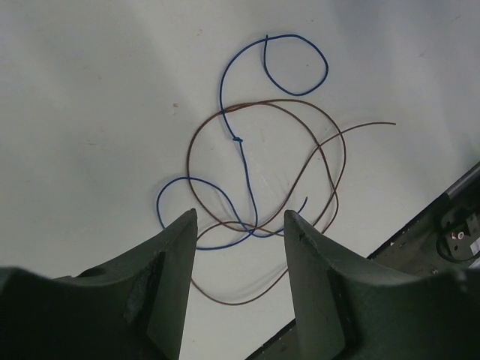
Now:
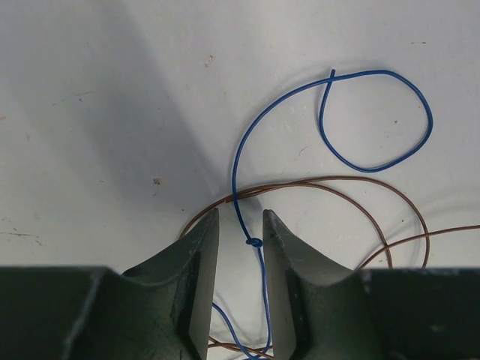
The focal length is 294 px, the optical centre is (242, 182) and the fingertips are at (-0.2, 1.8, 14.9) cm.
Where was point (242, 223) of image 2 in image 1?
[229, 127]
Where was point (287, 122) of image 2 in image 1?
[246, 66]
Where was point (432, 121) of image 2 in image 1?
[327, 64]
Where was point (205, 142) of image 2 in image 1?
[202, 78]
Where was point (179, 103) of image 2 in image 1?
[185, 56]
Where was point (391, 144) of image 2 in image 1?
[307, 78]
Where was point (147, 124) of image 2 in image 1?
[168, 69]
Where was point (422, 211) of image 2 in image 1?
[336, 121]
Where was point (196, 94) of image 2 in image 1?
[194, 51]
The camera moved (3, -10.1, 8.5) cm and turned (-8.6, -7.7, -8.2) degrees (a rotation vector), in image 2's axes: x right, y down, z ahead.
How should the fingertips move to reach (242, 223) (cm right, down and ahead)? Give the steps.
In image 1: (229, 127)
Lens distortion: small
Without the rotation = (229, 127) rotated by (8.6, 7.7, 8.2) degrees = (280, 81)
Shift in y = 81 - 223 = -142 px
Pixels from centre = 81 - 182 = -101 px
Depth = (focal length * move down - pixels from centre * move ahead) / shift = (294 * (-10.1) - (-101) * 8.5) / (-142) = (-2969.4 - (-858.5)) / (-142) = -2110.9 / (-142) = 14.9 cm
Right of the camera = (x - centre x) * depth / focal length = (242 - 242) * 14.9 / 294 = 0.0 cm
Down from the camera = (y - centre y) * depth / focal length = (223 - 182) * 14.9 / 294 = 2.1 cm
From the fingertips = (right, down, depth) - fingertips = (0.0, 2.1, 14.9) - (-0.2, 1.8, 14.9) = (0.2, 0.3, 0.0) cm
Would the fingertips close on that exact spot? yes
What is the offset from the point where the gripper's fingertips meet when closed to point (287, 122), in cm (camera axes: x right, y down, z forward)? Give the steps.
In image 1: (246, 66)
Lens distortion: small
Without the rotation = (246, 66) rotated by (8.6, 7.7, 8.2) degrees = (309, 14)
Shift in y = 14 - 122 = -108 px
Pixels from centre = 14 - 182 = -168 px
Depth = (focal length * move down - pixels from centre * move ahead) / shift = (294 * (-10.1) - (-168) * 8.5) / (-108) = (-2969.4 - (-1428)) / (-108) = -1541.4 / (-108) = 14.3 cm
Right of the camera = (x - centre x) * depth / focal length = (287 - 242) * 14.3 / 294 = 2.2 cm
Down from the camera = (y - centre y) * depth / focal length = (122 - 182) * 14.3 / 294 = -2.9 cm
From the fingertips = (right, down, depth) - fingertips = (2.2, -2.9, 14.3) - (-0.2, 1.8, 14.9) = (2.4, -4.7, -0.6) cm
Would the fingertips close on that exact spot? no
